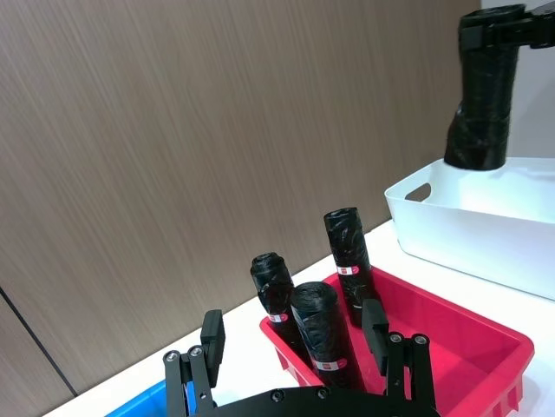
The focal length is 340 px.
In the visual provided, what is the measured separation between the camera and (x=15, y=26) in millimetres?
408

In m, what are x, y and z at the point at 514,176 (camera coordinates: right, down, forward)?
(0.397, -0.045, 0.571)

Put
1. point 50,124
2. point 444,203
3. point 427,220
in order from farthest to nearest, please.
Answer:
point 444,203, point 427,220, point 50,124

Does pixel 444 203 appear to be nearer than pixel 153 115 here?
No

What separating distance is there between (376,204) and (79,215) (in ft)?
1.779

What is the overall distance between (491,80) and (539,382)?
30.4cm

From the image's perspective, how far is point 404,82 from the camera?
2.269ft

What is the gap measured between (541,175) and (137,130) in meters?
0.624

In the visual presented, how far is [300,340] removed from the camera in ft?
1.352

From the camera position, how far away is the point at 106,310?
510mm

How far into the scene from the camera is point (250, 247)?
1.976 feet

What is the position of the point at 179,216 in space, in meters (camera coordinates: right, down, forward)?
(-0.157, 0.021, 0.536)

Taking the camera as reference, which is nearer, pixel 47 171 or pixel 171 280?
pixel 47 171

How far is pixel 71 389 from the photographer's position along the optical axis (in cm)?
50.6

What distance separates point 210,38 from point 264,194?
258mm

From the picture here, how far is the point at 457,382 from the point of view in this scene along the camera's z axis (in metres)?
0.353

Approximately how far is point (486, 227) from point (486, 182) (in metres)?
0.219

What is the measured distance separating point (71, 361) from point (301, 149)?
491 millimetres

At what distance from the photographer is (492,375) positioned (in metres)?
0.282

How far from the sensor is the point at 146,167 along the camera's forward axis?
0.502 metres

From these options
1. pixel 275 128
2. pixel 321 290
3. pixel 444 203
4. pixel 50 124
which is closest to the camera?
pixel 321 290

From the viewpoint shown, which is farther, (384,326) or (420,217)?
(420,217)

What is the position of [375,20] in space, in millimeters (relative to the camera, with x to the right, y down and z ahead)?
(179, -341, 632)
